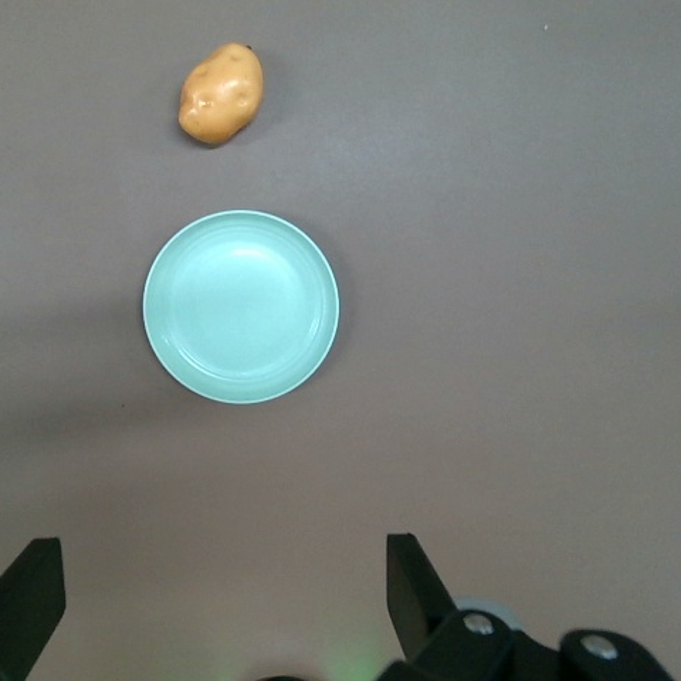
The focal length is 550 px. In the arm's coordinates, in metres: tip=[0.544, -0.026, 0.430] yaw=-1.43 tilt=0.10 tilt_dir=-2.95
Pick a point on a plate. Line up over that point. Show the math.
Plate: pixel (240, 305)
Spot straight below the gripper: (254, 301)
Gap right in the picture ~ -0.015 m
Gap up in the picture ~ -0.005 m
Picture right, in the arm's axes = (cos(yaw), sin(yaw)) = (cos(-1.43), sin(-1.43)) = (0.140, -0.990)
Picture up, in the arm's axes = (-sin(yaw), cos(yaw)) = (0.990, 0.140)
Move = gap right * picture right + gap up * picture up = -0.015 * (0.140, -0.990) + (-0.005) * (0.990, 0.140) = (-0.007, 0.014) m
New position = tip + move = (0.544, -0.026) + (-0.007, 0.014) = (0.537, -0.012) m
Distance to move = sqrt((-0.007)**2 + 0.014**2) = 0.016 m
Lined up to begin with (within 0.02 m)? 0.016 < 0.02, so yes
